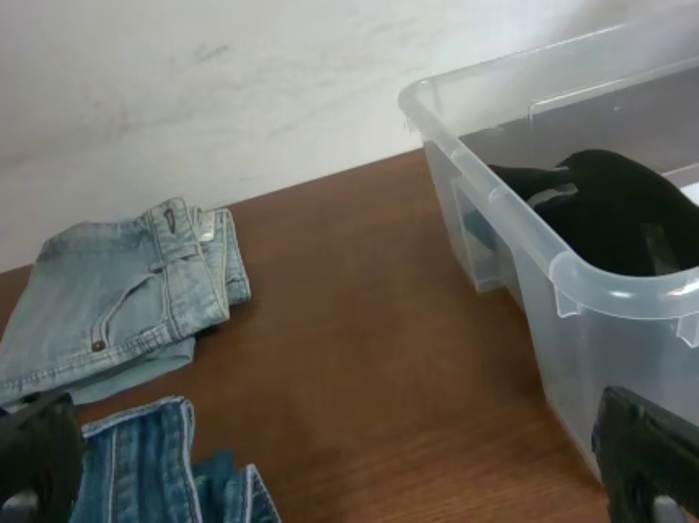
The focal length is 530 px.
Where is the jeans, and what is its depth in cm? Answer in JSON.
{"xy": [139, 281], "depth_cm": 47.1}
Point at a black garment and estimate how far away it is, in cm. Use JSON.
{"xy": [624, 219], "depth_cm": 31.0}
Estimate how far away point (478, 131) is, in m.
0.40
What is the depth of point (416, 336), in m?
0.36
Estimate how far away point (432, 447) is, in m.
0.28
